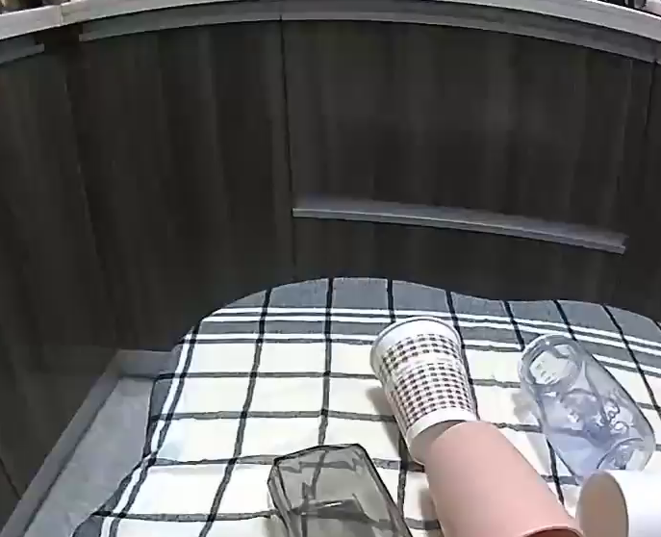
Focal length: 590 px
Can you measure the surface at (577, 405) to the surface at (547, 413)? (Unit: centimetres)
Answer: 2.8 centimeters
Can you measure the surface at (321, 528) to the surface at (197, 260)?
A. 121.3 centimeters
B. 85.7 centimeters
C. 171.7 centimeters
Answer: B.
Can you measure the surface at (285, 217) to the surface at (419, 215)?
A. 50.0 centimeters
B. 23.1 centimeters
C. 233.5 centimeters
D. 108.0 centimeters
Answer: B.
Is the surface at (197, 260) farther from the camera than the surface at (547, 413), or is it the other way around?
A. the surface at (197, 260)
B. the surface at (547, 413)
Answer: A.
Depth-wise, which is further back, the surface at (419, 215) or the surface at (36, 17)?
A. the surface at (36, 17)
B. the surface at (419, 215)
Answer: B.
